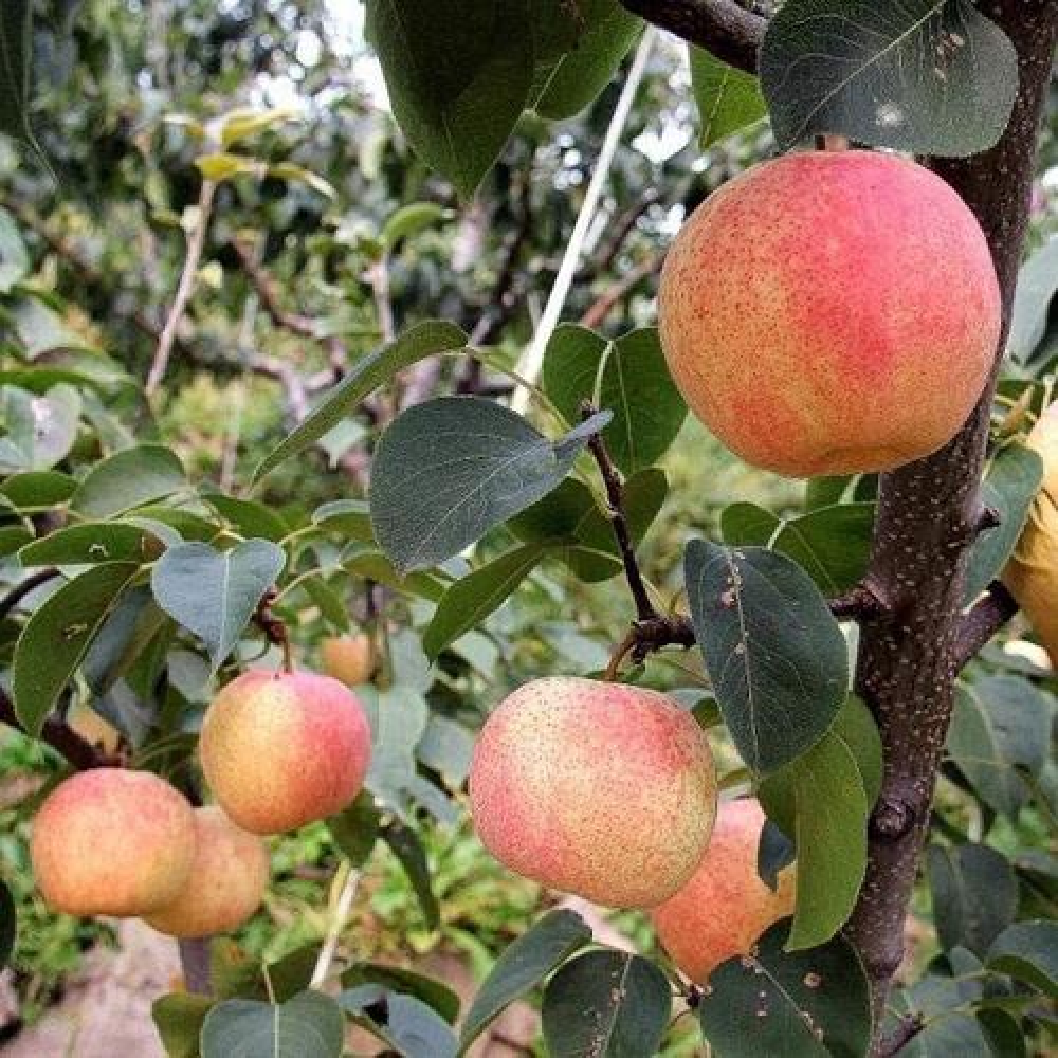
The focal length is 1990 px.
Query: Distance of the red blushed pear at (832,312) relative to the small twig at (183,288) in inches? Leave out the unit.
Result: 42.2
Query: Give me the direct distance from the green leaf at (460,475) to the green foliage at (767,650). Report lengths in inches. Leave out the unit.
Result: 4.2
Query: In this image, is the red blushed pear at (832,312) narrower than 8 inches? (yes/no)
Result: yes
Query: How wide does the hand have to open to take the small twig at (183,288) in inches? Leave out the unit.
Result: 0.6
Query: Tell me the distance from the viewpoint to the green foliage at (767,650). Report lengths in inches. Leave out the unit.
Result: 23.6
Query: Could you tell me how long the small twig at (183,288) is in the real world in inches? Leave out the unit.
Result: 7.0
